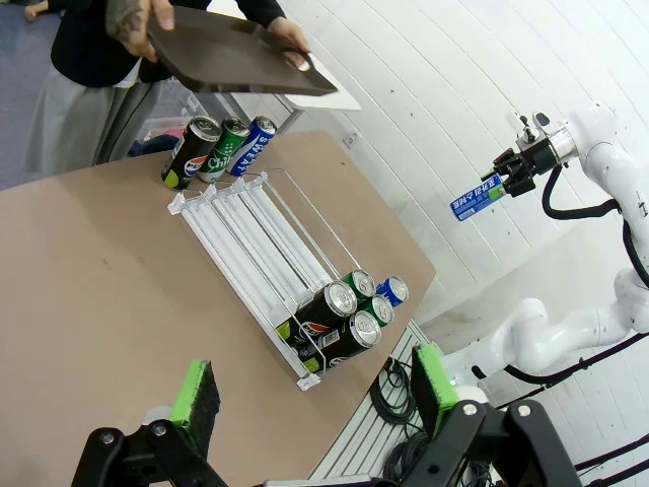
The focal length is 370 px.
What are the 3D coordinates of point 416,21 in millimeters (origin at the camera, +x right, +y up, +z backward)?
(510, 1236, -1709)

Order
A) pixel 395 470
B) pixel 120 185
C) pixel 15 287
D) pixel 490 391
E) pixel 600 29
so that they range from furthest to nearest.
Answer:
pixel 490 391
pixel 600 29
pixel 395 470
pixel 120 185
pixel 15 287

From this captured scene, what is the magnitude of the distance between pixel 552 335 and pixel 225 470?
0.79m

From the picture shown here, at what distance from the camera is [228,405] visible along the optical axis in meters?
0.47

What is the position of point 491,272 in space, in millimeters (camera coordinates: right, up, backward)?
(974, -144, -1978)

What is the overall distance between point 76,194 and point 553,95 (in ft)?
6.44

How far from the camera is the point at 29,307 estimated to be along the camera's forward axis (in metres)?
0.35

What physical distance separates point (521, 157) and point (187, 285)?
686 mm

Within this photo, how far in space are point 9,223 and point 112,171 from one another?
0.20 metres

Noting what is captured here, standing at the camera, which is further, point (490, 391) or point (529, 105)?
point (490, 391)

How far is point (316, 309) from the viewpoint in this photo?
518 millimetres

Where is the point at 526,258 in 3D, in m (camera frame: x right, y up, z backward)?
(1.136, -0.059, -1.838)

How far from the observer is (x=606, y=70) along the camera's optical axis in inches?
50.70

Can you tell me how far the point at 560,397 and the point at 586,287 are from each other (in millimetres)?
767

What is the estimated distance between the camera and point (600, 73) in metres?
1.31

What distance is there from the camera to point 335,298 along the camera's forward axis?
0.51 m

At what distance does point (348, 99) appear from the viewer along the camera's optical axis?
153.0cm

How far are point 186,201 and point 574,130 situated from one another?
764 millimetres

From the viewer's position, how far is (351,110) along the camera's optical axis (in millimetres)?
1482

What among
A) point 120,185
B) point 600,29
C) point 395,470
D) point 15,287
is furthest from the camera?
point 600,29

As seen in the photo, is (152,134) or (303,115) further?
(303,115)

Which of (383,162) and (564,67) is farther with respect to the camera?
(383,162)

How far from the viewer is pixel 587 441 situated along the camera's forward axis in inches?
71.72
